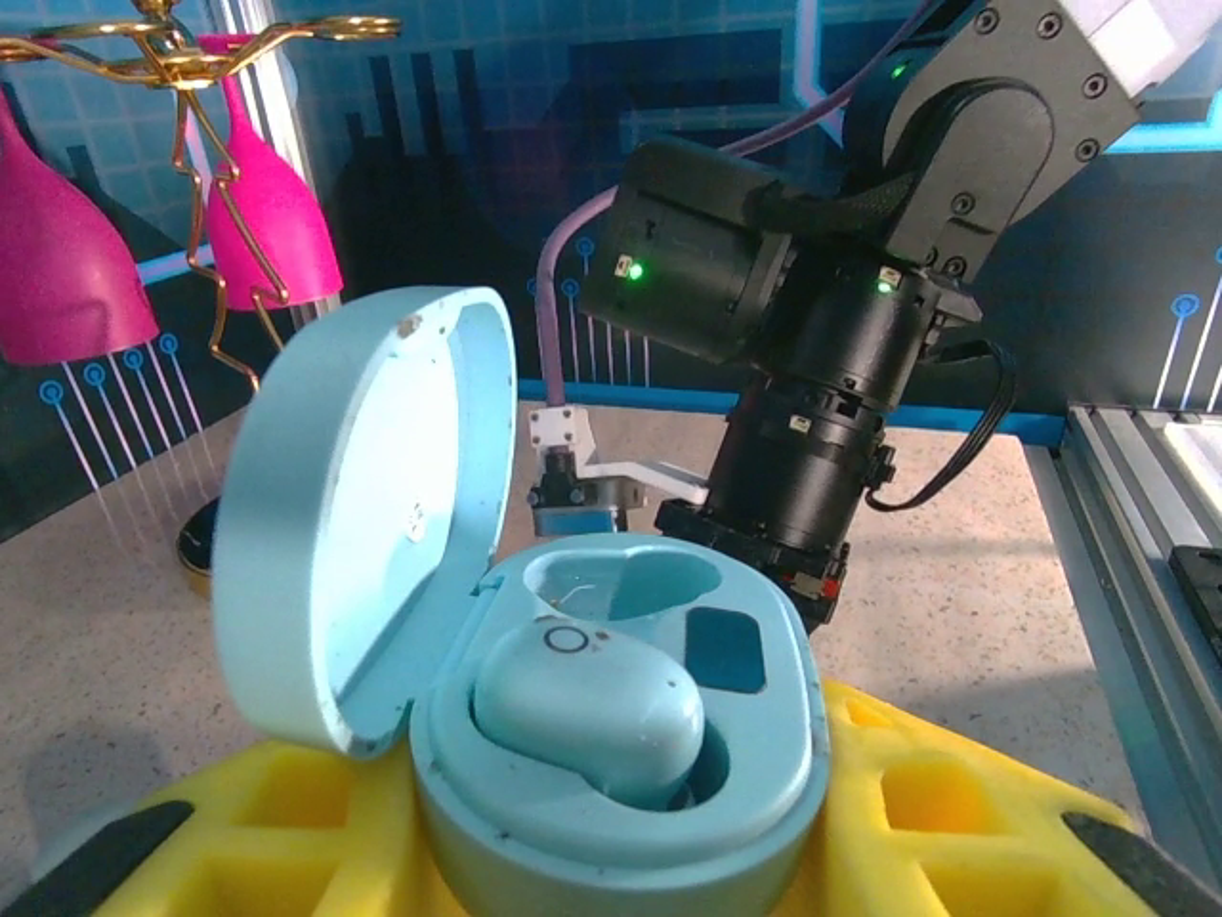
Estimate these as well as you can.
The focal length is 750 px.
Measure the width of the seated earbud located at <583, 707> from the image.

1.4 centimeters.

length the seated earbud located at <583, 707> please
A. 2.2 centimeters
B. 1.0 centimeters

A. 2.2 centimeters

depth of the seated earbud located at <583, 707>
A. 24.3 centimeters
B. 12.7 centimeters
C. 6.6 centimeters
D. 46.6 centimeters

C. 6.6 centimeters

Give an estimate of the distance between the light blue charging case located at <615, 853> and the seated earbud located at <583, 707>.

1.2 centimeters.

